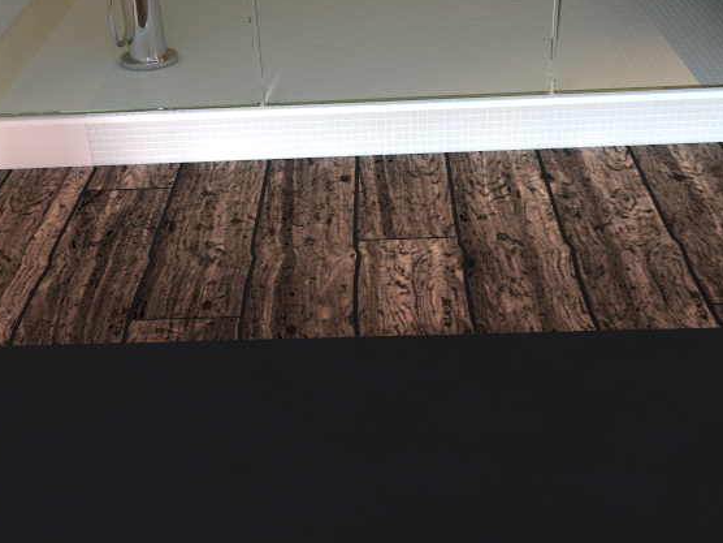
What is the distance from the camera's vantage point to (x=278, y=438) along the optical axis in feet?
1.71

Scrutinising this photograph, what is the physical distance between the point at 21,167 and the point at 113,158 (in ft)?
0.77

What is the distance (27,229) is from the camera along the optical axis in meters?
2.49

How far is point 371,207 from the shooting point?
2.53 metres

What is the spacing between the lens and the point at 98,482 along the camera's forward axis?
1.64 feet

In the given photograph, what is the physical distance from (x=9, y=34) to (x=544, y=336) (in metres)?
2.31

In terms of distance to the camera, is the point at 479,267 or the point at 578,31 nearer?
the point at 479,267

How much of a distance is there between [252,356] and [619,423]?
0.18 meters

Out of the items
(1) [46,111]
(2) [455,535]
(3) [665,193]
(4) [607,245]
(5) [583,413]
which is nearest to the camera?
(2) [455,535]

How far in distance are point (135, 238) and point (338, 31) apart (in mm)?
674

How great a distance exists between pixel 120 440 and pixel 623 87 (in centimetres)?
236

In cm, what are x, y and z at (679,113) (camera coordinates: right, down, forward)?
(74, -37, 273)

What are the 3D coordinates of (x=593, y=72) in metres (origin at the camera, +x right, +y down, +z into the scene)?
(0.53, -0.46, 2.70)

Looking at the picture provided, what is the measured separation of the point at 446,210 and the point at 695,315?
62 cm

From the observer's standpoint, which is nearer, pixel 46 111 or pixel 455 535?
pixel 455 535

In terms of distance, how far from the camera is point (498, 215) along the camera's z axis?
2470mm

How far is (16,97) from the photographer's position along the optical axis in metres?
2.72

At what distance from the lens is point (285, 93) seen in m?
2.72

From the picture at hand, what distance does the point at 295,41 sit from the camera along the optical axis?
2652mm

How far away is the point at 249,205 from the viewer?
256 cm

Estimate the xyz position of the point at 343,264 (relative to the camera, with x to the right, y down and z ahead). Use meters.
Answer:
(-0.04, -0.01, 2.30)

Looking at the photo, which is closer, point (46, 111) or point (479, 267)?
point (479, 267)

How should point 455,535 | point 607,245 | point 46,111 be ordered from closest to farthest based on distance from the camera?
point 455,535, point 607,245, point 46,111
